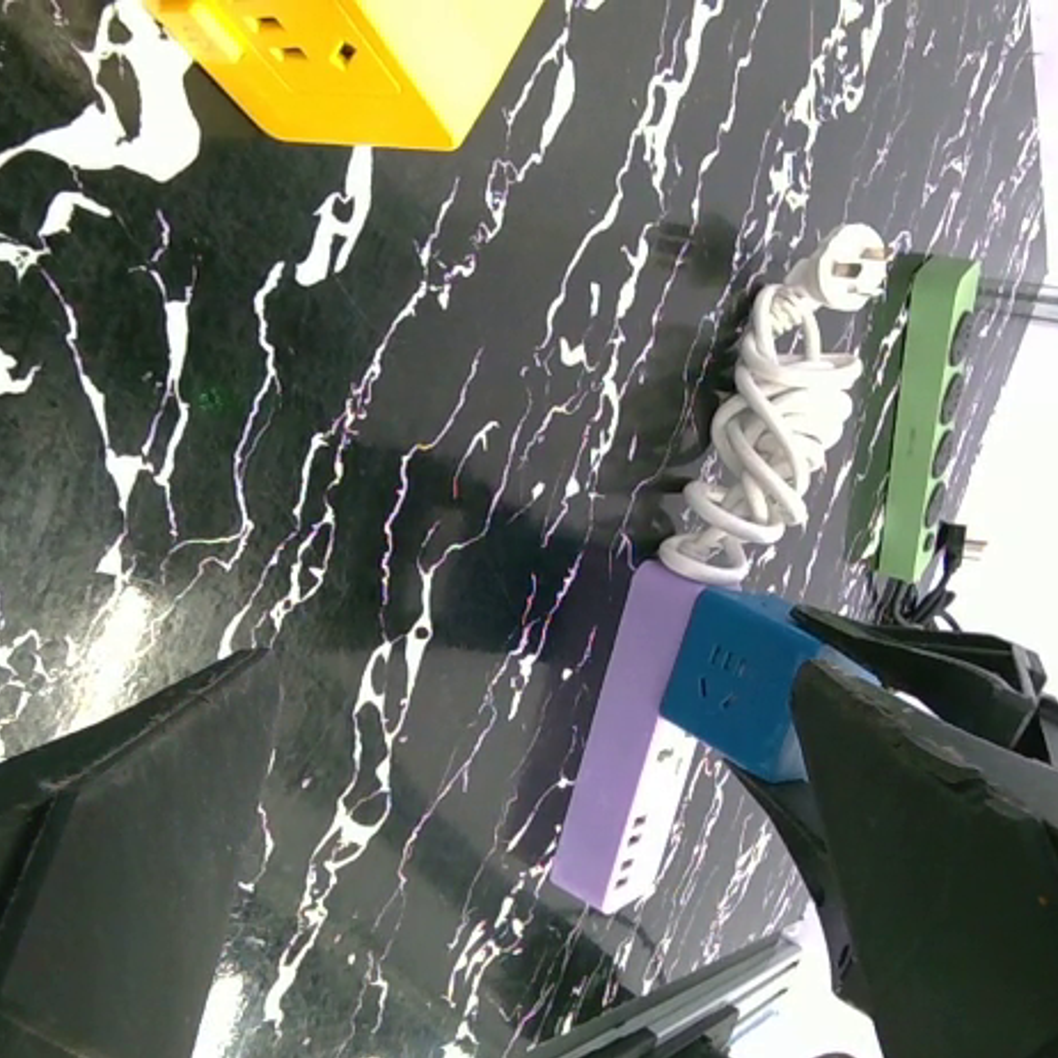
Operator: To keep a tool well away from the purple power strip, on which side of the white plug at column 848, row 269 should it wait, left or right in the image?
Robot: right
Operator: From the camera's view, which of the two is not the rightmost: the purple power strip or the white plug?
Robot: the purple power strip
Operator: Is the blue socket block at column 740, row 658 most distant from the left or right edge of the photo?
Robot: left
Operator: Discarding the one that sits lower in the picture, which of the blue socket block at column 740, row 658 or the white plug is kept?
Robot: the white plug
